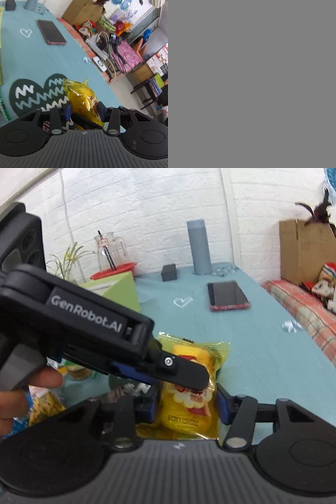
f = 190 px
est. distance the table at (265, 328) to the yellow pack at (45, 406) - 31.4 cm
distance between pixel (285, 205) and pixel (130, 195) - 64.5 cm
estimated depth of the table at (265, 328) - 26.7 cm
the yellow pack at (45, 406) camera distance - 17.3 cm
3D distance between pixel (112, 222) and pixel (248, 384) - 79.1 cm
